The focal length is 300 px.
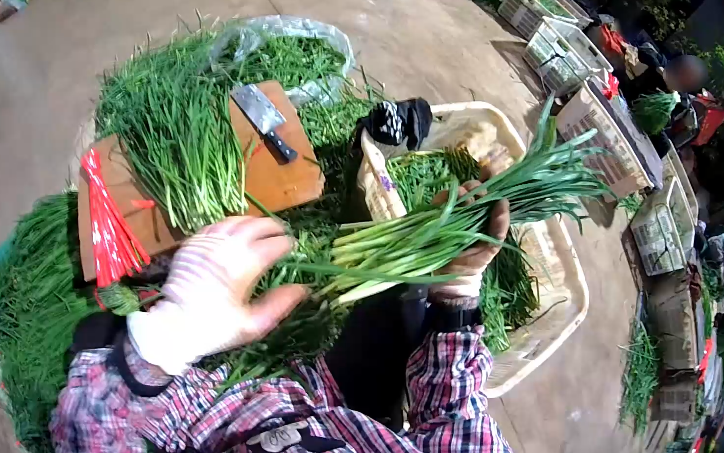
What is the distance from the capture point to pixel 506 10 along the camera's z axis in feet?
5.554

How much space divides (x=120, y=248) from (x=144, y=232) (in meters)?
0.064

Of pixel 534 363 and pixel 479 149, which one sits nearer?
pixel 534 363

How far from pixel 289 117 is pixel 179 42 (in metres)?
0.942

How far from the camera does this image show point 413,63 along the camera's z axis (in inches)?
49.51

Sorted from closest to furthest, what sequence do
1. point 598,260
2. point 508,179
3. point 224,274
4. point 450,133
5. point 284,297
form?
point 224,274 < point 284,297 < point 508,179 < point 450,133 < point 598,260

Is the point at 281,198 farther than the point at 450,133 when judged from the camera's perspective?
No

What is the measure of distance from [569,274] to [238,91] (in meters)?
1.011

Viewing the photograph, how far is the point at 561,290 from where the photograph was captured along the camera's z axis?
70.2 cm

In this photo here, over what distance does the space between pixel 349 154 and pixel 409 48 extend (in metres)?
0.855

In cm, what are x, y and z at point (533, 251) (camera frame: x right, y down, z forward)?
(51.9, 7.4, 80.4)

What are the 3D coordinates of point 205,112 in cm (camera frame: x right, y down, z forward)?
(-34.9, -25.6, 57.2)

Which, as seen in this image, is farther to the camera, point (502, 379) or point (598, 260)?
point (598, 260)

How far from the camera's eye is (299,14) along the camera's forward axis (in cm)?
123.8

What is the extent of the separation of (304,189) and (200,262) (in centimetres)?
42.4

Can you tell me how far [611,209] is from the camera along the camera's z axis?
126.6 centimetres

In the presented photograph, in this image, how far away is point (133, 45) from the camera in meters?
0.934

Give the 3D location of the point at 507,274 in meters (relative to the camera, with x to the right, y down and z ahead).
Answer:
(0.431, 0.141, 0.807)

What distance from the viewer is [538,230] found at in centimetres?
77.2

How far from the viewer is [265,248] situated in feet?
0.785

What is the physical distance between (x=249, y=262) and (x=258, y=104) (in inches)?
22.09

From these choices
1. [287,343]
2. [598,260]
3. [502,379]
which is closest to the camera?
[287,343]

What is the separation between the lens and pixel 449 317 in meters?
0.347
